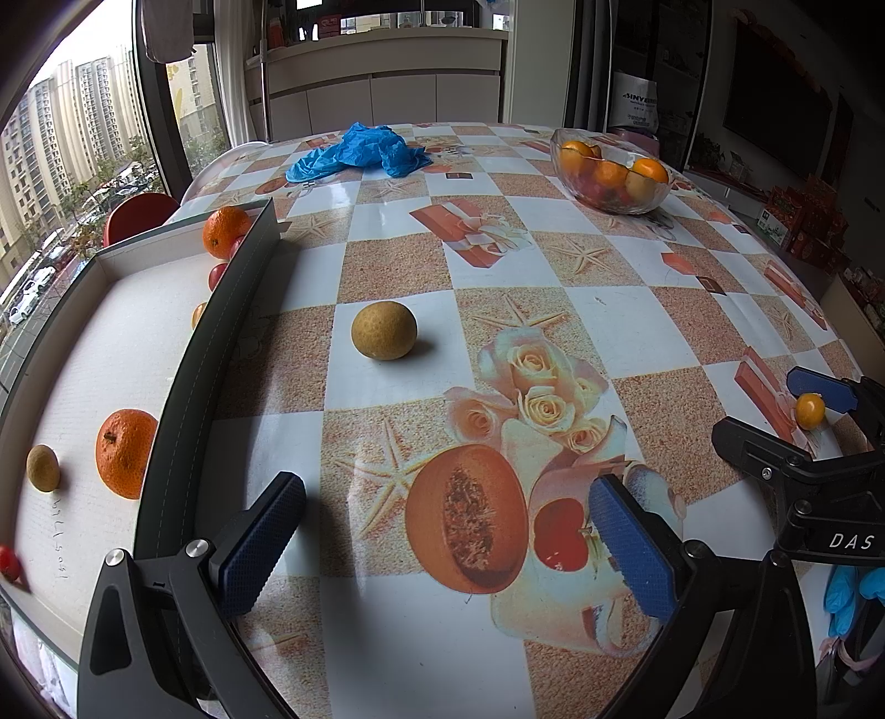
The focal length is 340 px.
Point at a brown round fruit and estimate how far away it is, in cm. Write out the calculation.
Location: (385, 328)
Opposite edges: (351, 330), (416, 330)
Size in pixels = 416 - 351 = 65 px
Physical size ≈ 2.7 cm
Distance from the camera = focal length × physical size / size in pixels = 340 × 2.7 / 65 = 14.1 cm
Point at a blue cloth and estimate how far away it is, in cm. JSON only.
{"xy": [364, 146], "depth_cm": 29.2}
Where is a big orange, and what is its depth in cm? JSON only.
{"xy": [228, 223], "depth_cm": 17.9}
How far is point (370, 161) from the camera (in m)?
0.30
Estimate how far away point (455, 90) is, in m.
1.10
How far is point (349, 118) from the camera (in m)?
1.14
